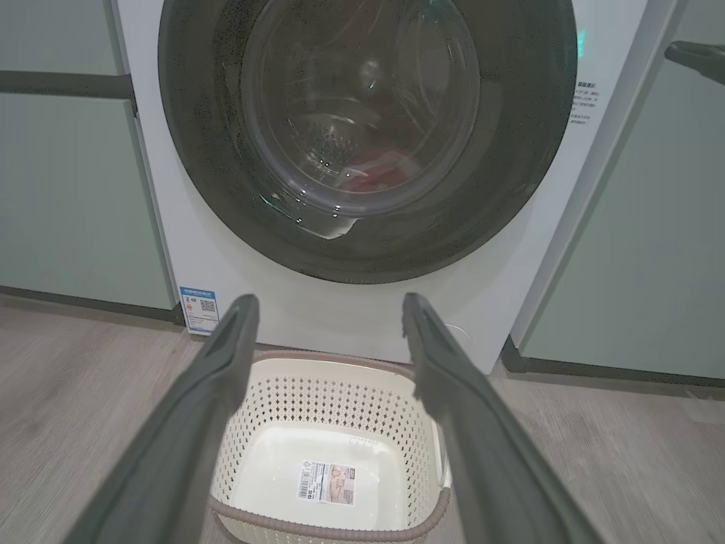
Input: What distance separates the pale green cabinets near 691,227 from the camera, in cm? Reply in plain English.
Output: 52.6 cm or so.
Input: Camera-to-point 448,209 range, in cm? Reply in plain English.
Output: It's about 49.5 cm away.
Input: Does the gap between the lens and the clothes near 382,168 exceed 120 cm? Answer yes or no.
Output: no
Input: I need to know: is the basket near 329,394 nearer the camera than the door near 365,113 is? Answer yes or no.
Output: no
